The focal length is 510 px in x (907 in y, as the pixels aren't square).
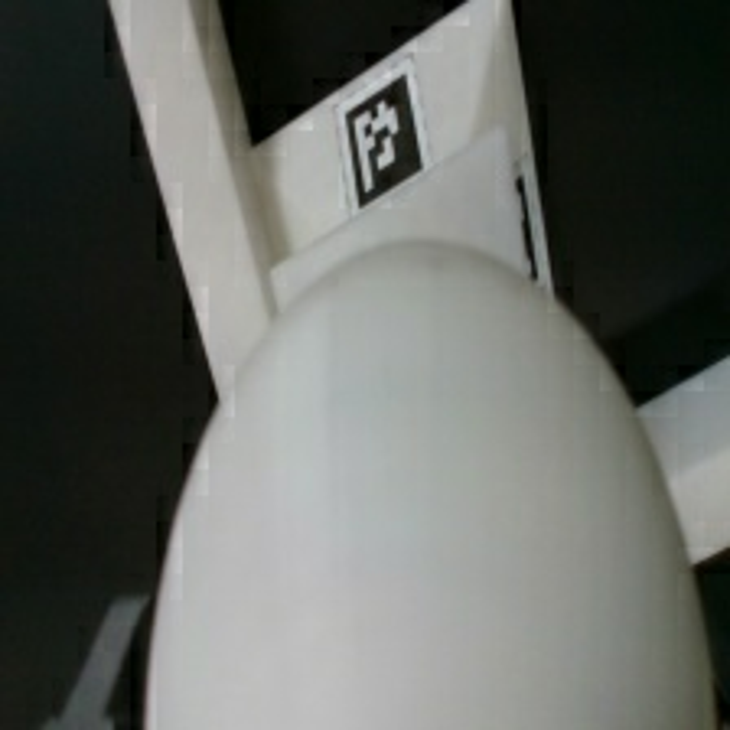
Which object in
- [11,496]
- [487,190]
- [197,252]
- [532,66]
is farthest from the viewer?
[11,496]

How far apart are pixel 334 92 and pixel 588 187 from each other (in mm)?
88

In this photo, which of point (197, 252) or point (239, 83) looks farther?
point (239, 83)

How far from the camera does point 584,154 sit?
0.174 meters

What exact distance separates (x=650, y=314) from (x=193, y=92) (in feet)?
0.518

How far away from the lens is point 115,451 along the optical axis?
0.641 feet

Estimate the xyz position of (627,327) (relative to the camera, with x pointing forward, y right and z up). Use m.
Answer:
(0.186, 0.092, 0.006)

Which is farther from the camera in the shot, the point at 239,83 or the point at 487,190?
the point at 239,83

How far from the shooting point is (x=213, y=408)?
0.630ft

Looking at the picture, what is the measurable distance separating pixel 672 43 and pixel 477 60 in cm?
6.7

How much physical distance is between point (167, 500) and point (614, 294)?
17.2 cm

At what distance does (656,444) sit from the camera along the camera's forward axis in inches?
6.38

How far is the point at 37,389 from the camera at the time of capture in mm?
191

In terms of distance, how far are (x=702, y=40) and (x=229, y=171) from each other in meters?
0.152

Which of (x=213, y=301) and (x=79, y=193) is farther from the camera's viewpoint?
(x=79, y=193)

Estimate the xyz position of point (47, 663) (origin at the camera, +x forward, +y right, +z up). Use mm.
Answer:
(213, -134, -71)

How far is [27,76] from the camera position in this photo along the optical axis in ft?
0.556

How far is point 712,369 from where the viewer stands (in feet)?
0.560

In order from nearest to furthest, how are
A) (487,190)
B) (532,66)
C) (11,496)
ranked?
(487,190)
(532,66)
(11,496)

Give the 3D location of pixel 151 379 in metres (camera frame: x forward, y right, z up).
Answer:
(0.190, -0.080, -0.004)

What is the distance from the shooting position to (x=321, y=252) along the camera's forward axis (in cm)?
12.5

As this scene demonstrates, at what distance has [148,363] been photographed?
0.189m
